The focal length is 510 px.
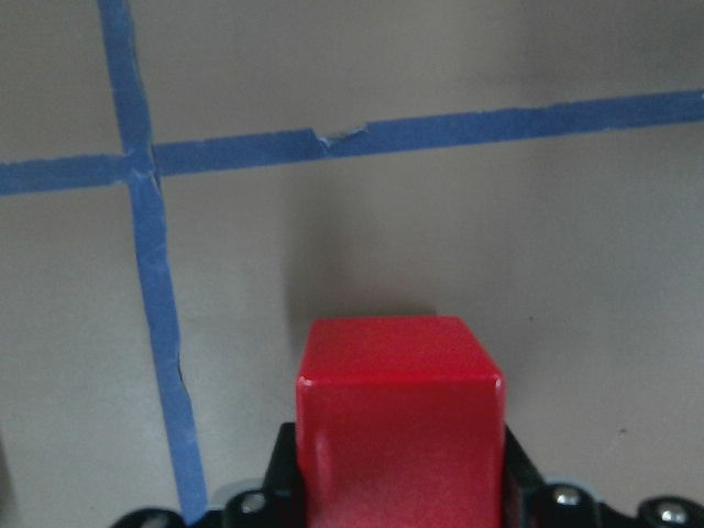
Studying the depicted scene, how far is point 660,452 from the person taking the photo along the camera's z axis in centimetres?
18.3

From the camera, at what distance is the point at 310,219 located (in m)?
0.164

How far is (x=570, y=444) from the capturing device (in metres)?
0.181

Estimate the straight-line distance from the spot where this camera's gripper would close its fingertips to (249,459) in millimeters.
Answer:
52

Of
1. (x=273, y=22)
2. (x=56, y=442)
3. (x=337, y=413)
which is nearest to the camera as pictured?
(x=337, y=413)

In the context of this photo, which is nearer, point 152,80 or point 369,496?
point 369,496

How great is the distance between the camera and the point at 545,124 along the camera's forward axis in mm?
162

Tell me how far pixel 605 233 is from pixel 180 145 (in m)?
0.140

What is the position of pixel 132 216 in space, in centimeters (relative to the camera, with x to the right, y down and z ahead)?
(-7.0, -1.5, 16.2)

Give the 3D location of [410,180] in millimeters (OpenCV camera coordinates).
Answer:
(18, -27, 163)

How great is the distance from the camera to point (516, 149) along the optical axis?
0.163 metres

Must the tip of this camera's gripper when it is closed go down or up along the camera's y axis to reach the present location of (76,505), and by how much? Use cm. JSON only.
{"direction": "down", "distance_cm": 2.7}

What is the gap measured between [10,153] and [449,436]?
0.502ft

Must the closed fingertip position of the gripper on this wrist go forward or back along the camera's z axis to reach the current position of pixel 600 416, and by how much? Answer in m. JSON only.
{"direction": "forward", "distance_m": 0.020}

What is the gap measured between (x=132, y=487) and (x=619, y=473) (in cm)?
17.3

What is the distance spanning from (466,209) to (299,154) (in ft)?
0.185

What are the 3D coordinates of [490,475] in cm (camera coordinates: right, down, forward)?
(3.3, 5.1, 12.3)

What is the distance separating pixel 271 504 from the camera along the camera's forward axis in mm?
109

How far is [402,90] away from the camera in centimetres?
15.8

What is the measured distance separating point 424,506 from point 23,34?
0.571 ft

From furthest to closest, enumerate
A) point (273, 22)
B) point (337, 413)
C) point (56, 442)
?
point (56, 442) > point (273, 22) > point (337, 413)

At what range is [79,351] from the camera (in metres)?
0.169

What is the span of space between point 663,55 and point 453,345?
114mm

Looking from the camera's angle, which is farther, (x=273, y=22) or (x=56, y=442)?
(x=56, y=442)

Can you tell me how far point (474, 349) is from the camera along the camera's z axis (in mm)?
135

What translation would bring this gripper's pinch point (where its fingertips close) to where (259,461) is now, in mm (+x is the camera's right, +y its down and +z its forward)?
(-45, 11, 18)
